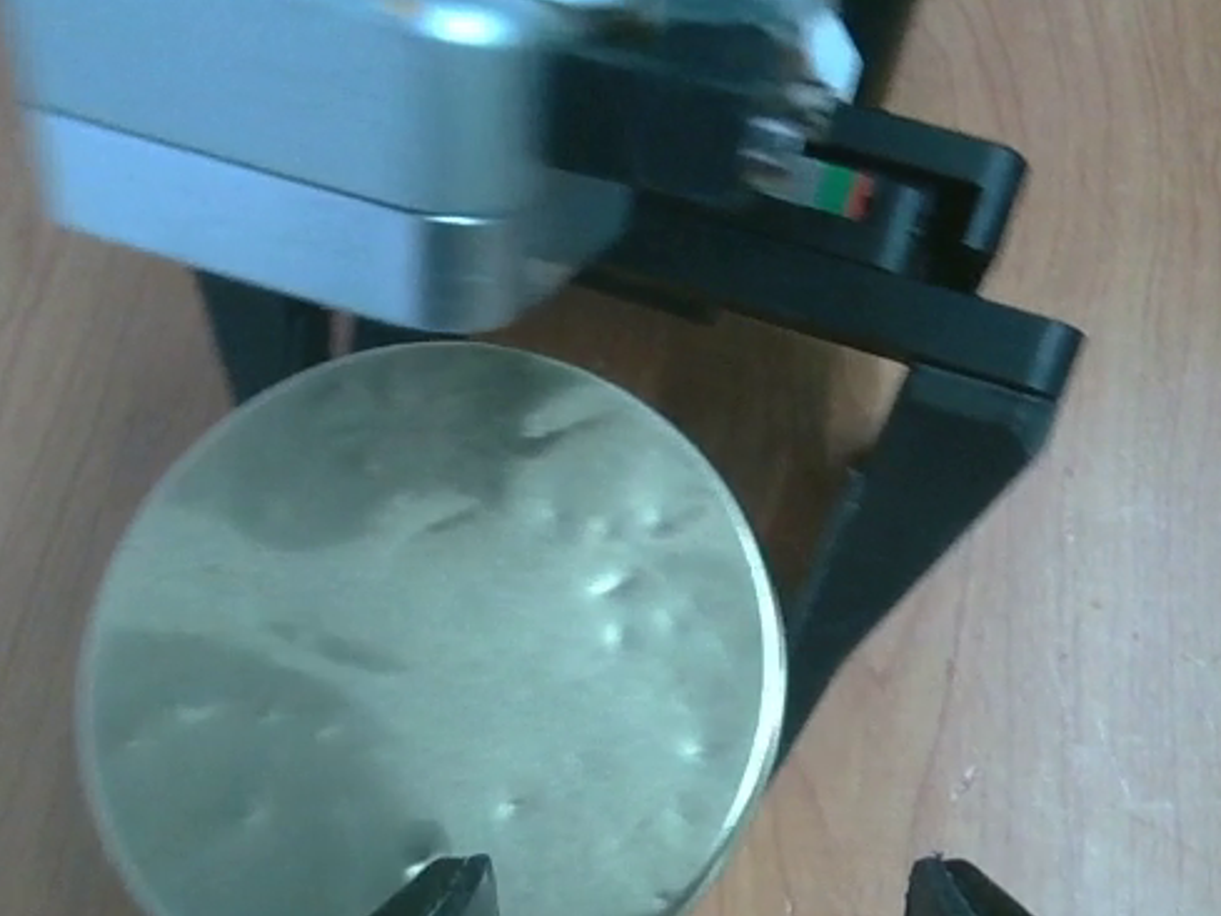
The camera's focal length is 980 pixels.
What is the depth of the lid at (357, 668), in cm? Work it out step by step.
Real size: about 8.2 cm
Opposite edges: (82, 644), (781, 707)
Size in pixels = sqrt((781 - 82)^2 + (707 - 644)^2) = 702 px
Depth = focal length * real size / size in pixels = 980 * 8.2 / 702 = 11.4 cm
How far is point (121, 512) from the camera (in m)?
0.191
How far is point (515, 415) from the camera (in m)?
0.122
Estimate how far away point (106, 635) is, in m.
0.114
